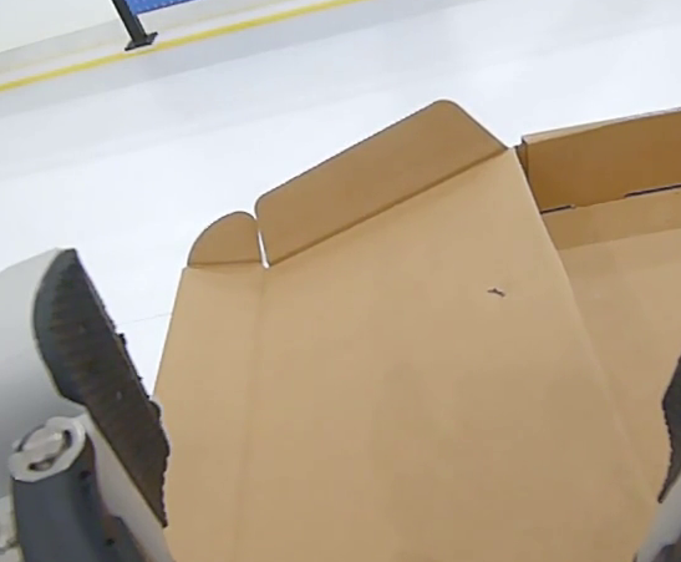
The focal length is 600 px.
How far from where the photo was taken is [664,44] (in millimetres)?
1814

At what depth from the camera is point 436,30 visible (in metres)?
2.20

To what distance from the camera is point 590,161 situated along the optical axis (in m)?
0.41

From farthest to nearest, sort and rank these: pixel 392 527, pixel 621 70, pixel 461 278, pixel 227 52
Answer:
1. pixel 227 52
2. pixel 621 70
3. pixel 461 278
4. pixel 392 527

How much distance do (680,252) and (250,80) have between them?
6.793ft

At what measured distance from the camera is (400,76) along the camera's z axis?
202.7cm

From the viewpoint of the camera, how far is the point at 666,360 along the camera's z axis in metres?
0.33

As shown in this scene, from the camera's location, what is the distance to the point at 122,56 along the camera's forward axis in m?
2.67

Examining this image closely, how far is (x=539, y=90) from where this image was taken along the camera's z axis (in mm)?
1782

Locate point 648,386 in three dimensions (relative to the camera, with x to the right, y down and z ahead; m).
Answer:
(0.172, 0.059, 0.320)

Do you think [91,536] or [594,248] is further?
[594,248]

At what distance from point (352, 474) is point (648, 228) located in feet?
0.87

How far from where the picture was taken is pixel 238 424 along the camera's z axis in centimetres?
35.7

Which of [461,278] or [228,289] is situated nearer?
[461,278]

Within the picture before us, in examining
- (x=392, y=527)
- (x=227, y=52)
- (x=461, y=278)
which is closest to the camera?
(x=392, y=527)

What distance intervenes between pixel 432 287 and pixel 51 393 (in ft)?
0.93

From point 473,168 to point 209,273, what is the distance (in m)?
0.21

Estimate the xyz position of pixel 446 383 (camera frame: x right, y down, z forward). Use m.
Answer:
(0.055, 0.053, 0.307)

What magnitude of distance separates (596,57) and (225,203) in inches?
49.70

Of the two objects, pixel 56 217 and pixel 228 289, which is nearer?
pixel 228 289

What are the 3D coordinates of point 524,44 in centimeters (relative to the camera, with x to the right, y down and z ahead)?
(63.7, -81.9, 199.8)

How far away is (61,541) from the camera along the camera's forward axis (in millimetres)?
77

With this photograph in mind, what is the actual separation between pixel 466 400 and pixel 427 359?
0.121 ft
